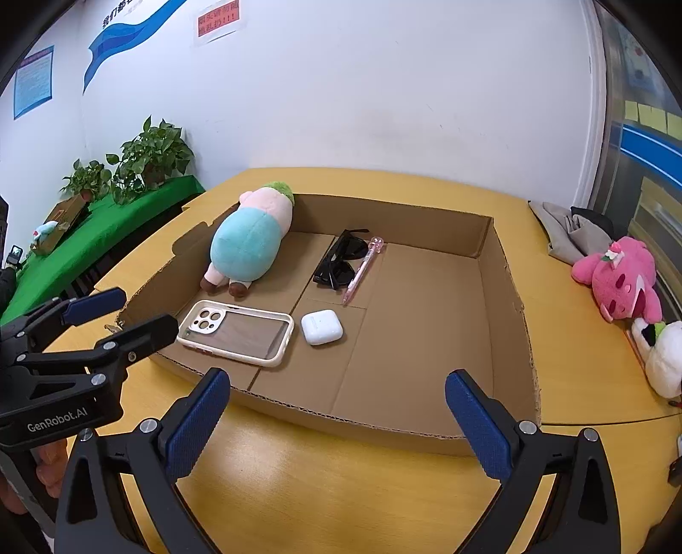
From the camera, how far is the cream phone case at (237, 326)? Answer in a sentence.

In this image, the depth of the cream phone case at (237, 326) is roughly 30.6 cm.

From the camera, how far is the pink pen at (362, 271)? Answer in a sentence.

In this image, the depth of the pink pen at (362, 271) is roughly 37.3 cm.

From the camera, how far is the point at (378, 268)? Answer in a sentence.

In this image, the depth of the point at (378, 268) is roughly 38.6 cm.

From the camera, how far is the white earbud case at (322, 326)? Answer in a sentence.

In this image, the depth of the white earbud case at (322, 326) is roughly 27.6 cm.

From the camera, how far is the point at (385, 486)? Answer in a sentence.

In this image, the depth of the point at (385, 486) is roughly 17.4 cm.

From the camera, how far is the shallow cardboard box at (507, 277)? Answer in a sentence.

In this image, the depth of the shallow cardboard box at (507, 277) is roughly 25.4 cm.

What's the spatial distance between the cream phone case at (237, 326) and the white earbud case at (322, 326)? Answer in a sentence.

The segment joining the cream phone case at (237, 326) and the white earbud case at (322, 326) has a length of 11.2 cm.

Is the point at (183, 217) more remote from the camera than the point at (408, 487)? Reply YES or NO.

YES.

